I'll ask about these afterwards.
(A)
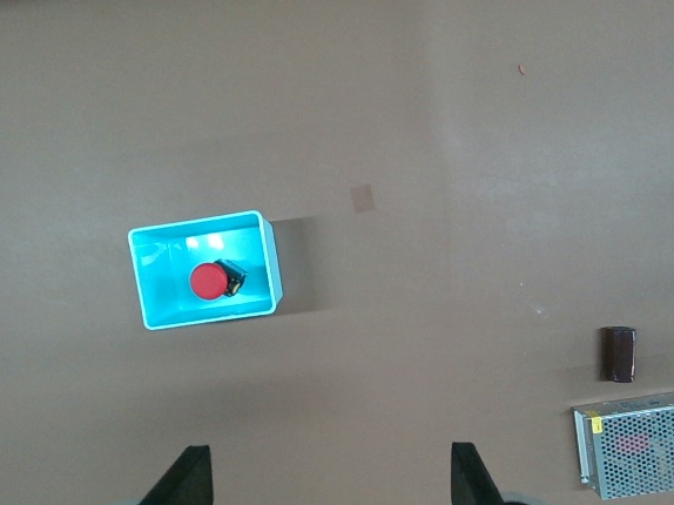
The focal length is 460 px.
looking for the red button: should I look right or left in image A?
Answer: left
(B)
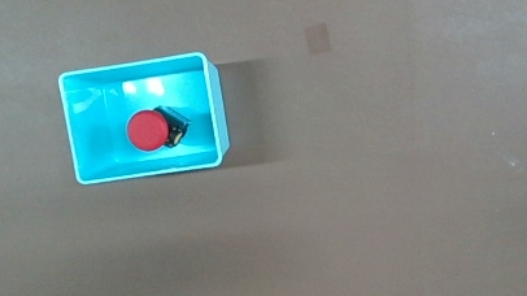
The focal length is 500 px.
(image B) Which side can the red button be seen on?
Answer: left
